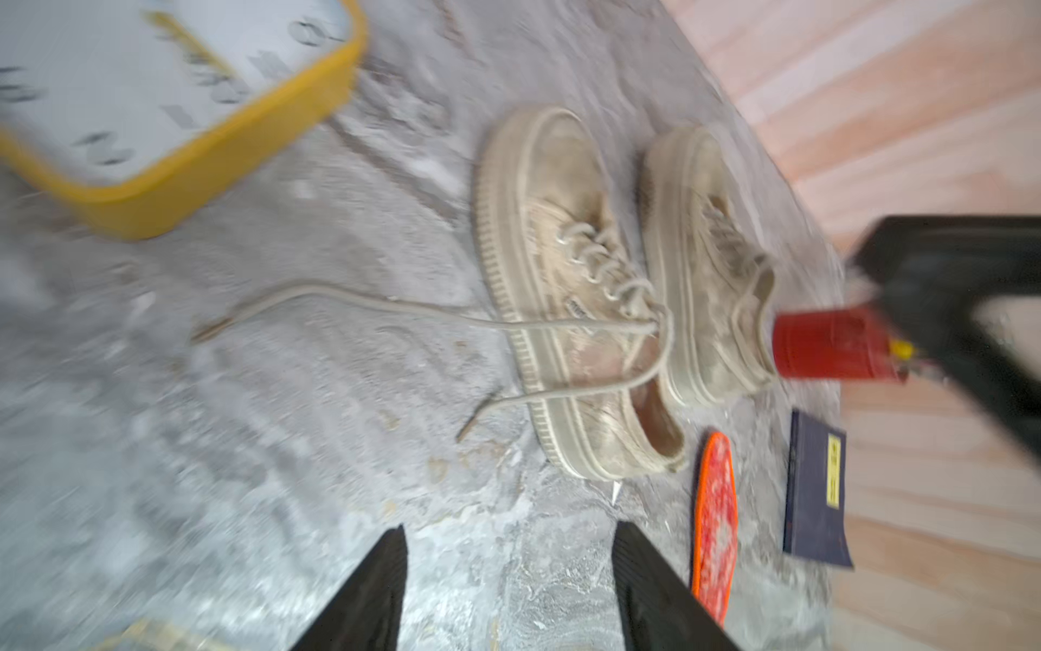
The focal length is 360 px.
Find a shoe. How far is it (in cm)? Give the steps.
Location: (710, 272)
Edge pixels: (692, 126), (726, 399)
Apparent size = sqrt((726 - 692)^2 + (399 - 126)^2) = 275 px
Real size: about 22.6 cm
Depth = focal length * real size / apparent size = 360 * 22.6 / 275 = 29.6 cm
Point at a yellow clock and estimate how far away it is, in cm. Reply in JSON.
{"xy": [153, 96], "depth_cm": 14.1}
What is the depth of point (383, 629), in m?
0.077
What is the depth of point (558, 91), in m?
0.299
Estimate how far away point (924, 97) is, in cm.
45.4
